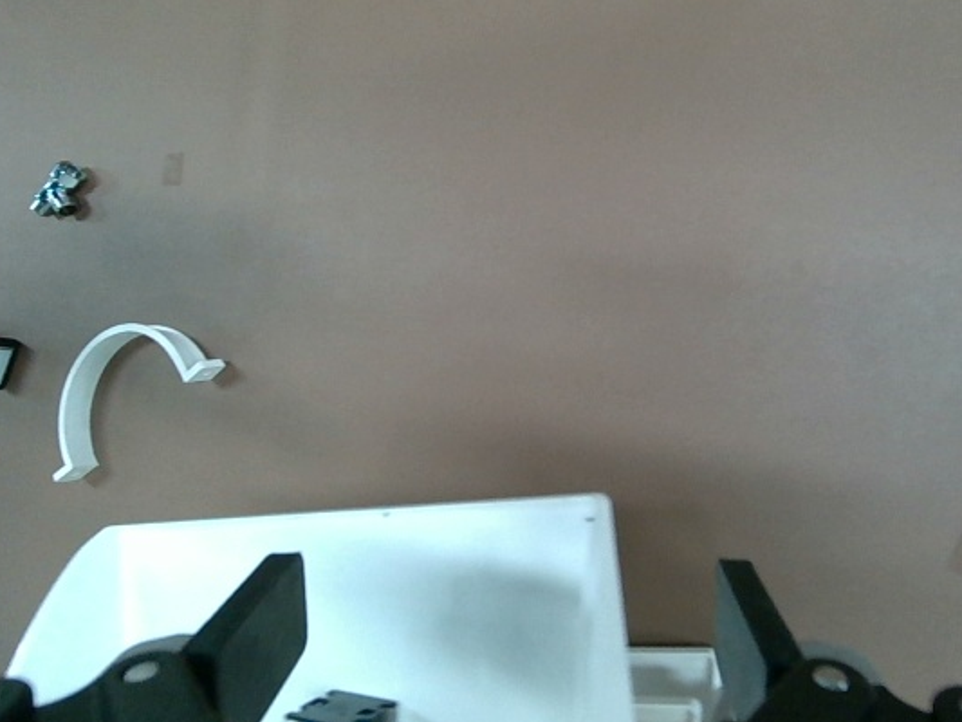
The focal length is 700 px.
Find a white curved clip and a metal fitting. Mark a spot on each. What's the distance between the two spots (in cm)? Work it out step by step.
White curved clip: pixel (74, 423), depth ≈ 63.4 cm
Metal fitting: pixel (58, 199), depth ≈ 66.2 cm
Difference in the image plane ≈ 21.3 cm
Depth difference = 66.2 - 63.4 = 2.8 cm
Straight-line distance = √(difference in the image plane² + depth difference²) = √(21.3² + 2.8²) = 21.5 cm
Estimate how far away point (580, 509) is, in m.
0.263
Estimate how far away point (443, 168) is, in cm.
53.7
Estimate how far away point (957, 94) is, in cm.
42.2
